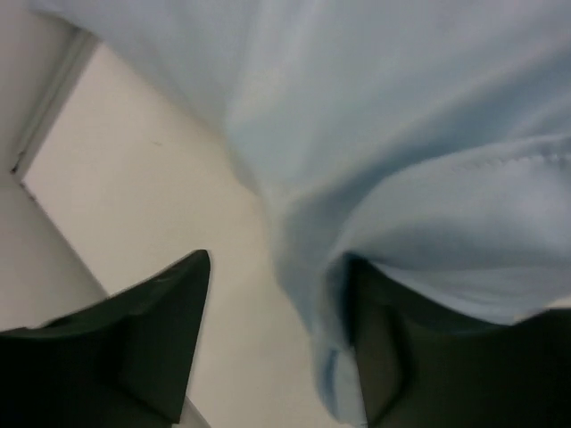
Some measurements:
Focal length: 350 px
> Which would the camera see as farther away: the surface at [116, 316] or the surface at [2, 247]?
surface at [2, 247]
> what depth is the surface at [146, 366] at
Give it in cm.
7.5
> How far is the surface at [4, 288] to the surface at [2, 247], in cm?
7.6
